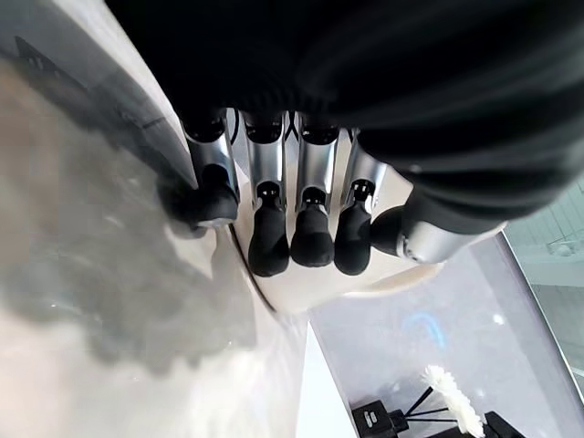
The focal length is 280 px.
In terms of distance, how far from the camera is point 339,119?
67 mm

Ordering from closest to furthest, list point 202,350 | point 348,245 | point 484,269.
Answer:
point 202,350, point 348,245, point 484,269

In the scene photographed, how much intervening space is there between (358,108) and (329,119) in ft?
0.035

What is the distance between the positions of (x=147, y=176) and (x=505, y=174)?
0.098 meters

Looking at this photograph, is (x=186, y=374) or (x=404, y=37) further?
(x=186, y=374)

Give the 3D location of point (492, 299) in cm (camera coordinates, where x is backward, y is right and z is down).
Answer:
(-45.6, 30.8, 10.1)

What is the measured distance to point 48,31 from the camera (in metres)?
0.073

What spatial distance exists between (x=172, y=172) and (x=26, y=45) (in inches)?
2.07

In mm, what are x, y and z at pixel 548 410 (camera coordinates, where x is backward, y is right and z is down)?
(-435, 385, 268)

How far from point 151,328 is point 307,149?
0.284 ft

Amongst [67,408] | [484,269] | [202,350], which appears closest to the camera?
[67,408]

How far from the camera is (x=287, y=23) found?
0.050 meters

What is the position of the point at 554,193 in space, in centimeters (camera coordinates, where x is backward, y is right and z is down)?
(-6.4, 5.7, -0.9)

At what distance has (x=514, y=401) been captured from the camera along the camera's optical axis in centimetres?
43.7

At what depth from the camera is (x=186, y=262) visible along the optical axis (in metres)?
0.099

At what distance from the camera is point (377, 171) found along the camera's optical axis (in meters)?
0.121

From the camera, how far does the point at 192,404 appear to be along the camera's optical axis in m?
0.072

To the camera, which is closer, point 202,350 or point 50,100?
point 50,100

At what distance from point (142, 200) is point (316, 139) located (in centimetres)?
6.9

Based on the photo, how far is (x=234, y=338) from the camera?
117 mm

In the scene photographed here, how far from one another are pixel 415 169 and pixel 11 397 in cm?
8.3

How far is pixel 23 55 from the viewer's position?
0.061 metres

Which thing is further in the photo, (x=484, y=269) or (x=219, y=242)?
(x=484, y=269)
